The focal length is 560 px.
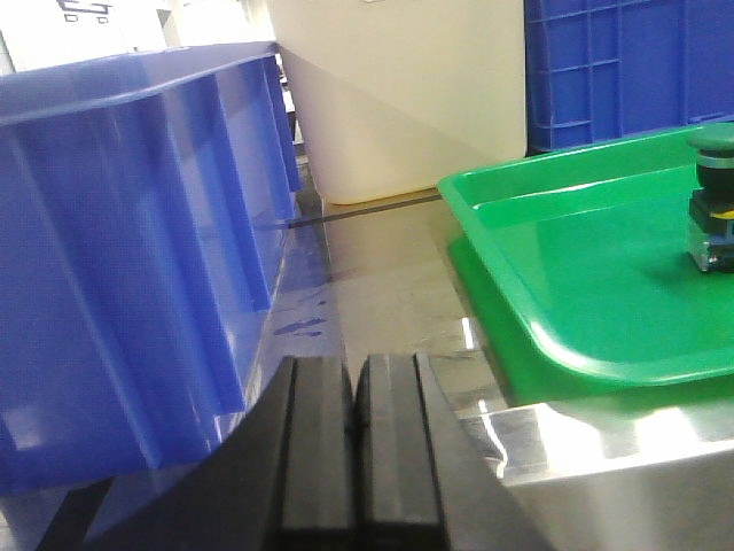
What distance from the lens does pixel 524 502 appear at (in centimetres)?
18.6

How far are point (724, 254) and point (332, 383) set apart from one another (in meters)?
0.285

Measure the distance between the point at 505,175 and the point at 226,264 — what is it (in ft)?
0.918

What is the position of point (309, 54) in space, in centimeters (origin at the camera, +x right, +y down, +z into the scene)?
(-3.9, -17.5, 50.8)

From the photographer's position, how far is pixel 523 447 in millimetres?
196

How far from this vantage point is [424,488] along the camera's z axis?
0.075 meters

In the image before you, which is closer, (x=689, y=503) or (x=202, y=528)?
(x=202, y=528)

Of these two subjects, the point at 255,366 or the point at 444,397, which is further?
the point at 255,366

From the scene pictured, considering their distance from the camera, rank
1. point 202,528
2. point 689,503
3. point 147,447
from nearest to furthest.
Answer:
point 202,528 < point 689,503 < point 147,447

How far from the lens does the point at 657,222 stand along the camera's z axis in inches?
15.38

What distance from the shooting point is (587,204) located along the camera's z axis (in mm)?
445

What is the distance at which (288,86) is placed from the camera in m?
0.551

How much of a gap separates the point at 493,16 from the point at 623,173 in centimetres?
17.8

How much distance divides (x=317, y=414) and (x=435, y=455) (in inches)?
0.83

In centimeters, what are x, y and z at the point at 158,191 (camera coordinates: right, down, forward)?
(-7.2, -2.2, 21.2)

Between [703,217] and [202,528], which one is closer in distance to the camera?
[202,528]

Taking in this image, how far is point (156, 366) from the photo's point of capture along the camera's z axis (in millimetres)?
223

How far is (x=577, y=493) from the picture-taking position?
0.183 m

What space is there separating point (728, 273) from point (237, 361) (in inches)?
10.45

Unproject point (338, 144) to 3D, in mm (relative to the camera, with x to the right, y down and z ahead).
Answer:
(-13, -102, 541)

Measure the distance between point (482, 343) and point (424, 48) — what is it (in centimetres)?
31.3

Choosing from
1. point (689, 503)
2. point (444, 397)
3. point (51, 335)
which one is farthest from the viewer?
point (51, 335)

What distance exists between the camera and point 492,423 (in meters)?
0.211
